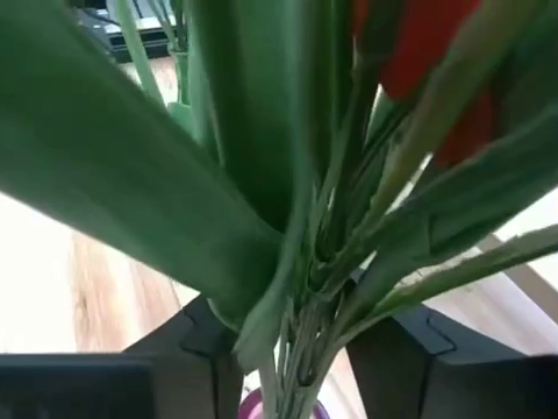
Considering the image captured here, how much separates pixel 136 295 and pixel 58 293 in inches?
2.42

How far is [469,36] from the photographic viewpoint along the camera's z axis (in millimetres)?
56

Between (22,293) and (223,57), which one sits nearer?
(223,57)

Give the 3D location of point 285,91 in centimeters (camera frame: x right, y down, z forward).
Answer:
(0.1, -2.0, 6.6)

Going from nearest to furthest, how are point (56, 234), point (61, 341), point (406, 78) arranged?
point (406, 78) < point (61, 341) < point (56, 234)

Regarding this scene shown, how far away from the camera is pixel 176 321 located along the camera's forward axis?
0.068 m

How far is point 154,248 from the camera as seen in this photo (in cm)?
6.3

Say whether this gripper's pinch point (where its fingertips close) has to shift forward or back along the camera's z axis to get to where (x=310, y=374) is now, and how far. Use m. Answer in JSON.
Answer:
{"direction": "back", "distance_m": 0.021}

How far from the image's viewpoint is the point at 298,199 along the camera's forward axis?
0.235 ft

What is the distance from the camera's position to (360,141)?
0.068 m

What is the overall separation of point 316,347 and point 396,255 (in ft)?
0.096

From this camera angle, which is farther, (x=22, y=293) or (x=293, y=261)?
(x=22, y=293)

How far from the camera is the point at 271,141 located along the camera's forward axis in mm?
70

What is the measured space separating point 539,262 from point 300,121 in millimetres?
141

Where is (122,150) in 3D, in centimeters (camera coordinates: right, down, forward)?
(-2.3, -0.9, 5.4)

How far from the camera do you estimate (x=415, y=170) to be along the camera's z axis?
0.065 m

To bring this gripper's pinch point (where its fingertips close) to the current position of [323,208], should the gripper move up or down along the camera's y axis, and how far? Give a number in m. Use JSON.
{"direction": "up", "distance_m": 0.019}

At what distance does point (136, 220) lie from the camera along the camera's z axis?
59 millimetres

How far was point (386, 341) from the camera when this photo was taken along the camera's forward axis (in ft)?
0.246

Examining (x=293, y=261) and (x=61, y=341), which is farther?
(x=61, y=341)

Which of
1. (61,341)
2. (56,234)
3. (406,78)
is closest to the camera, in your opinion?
(406,78)

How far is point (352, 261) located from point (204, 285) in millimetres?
29

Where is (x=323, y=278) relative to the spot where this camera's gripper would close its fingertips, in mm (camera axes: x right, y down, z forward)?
(4, -5, -34)

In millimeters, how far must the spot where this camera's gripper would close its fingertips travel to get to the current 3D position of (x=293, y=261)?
37

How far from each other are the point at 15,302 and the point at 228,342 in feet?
0.958

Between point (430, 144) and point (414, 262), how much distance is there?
2.2cm

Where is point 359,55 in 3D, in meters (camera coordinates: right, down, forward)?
(0.013, -0.025, 0.062)
